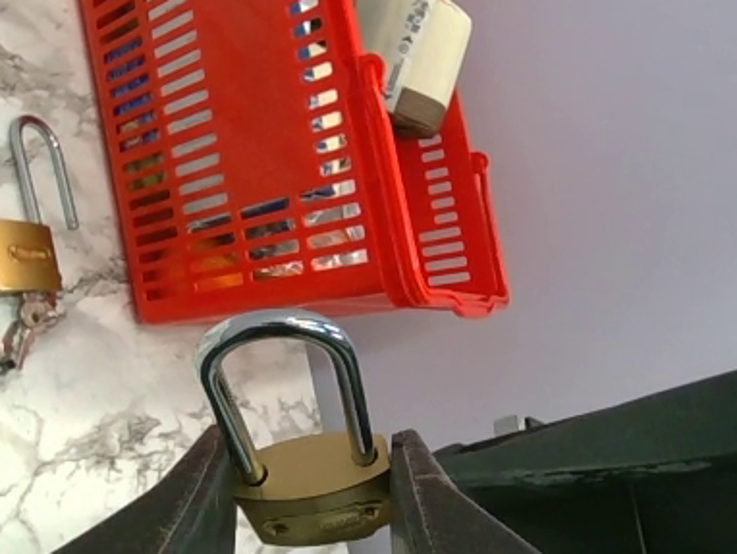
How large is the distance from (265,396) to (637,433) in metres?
0.598

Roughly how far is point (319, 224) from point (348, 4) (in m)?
0.140

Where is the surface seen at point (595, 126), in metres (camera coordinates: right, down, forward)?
(0.233, -0.153, 0.799)

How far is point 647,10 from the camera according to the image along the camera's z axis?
0.784 metres

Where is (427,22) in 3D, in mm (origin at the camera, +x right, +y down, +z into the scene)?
(51, -223, 689)

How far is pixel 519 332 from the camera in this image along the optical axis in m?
0.823

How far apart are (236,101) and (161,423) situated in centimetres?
25.3

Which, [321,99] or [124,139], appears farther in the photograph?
[124,139]

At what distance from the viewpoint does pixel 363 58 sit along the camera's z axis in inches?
19.14

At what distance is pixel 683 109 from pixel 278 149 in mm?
451

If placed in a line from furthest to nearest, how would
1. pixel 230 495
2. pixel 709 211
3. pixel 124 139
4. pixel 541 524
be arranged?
pixel 709 211 → pixel 124 139 → pixel 541 524 → pixel 230 495

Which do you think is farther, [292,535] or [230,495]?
[292,535]

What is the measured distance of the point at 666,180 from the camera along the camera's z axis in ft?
2.531

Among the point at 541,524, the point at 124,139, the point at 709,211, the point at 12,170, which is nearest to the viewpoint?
the point at 541,524

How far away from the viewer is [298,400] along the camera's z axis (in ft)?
2.680

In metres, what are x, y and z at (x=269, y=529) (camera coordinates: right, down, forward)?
(-0.019, 0.047, 0.138)

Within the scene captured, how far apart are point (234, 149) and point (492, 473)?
0.409m

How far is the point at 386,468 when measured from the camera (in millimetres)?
137

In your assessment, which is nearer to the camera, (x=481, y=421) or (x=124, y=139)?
(x=124, y=139)

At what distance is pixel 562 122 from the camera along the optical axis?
811 mm

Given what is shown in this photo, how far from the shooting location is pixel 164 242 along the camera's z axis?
569mm

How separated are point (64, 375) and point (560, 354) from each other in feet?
1.677

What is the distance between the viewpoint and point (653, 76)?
30.71 inches
